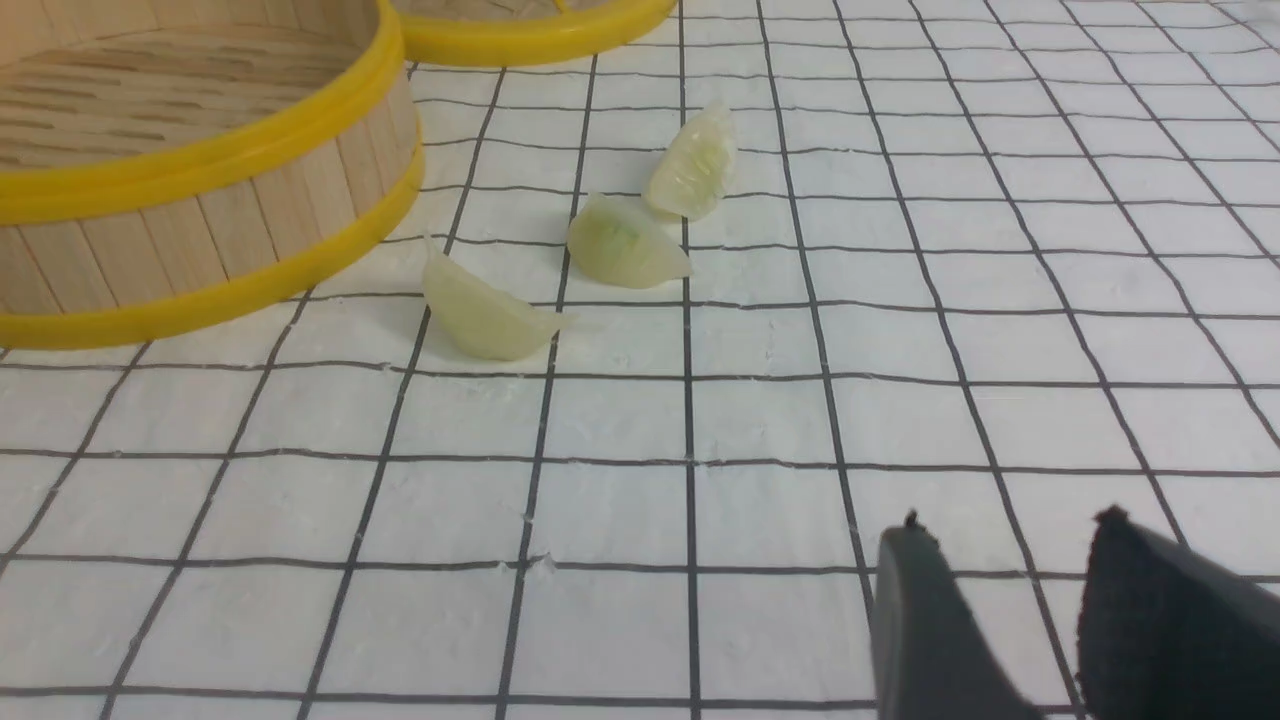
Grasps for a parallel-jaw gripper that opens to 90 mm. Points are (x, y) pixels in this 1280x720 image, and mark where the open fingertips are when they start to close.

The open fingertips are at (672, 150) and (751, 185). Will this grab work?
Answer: Yes

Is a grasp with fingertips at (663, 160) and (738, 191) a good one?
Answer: Yes

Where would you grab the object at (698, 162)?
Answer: [[634, 152], [781, 189]]

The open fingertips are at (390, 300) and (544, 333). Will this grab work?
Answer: No

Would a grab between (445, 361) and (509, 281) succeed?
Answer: Yes

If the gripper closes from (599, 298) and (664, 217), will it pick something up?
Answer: Yes

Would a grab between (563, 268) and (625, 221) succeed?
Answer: Yes

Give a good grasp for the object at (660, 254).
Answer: [[578, 292], [659, 216]]

